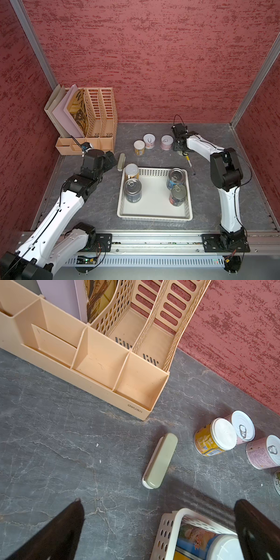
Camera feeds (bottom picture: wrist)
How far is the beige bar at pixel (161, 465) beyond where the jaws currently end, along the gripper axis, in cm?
15.9 centimetres
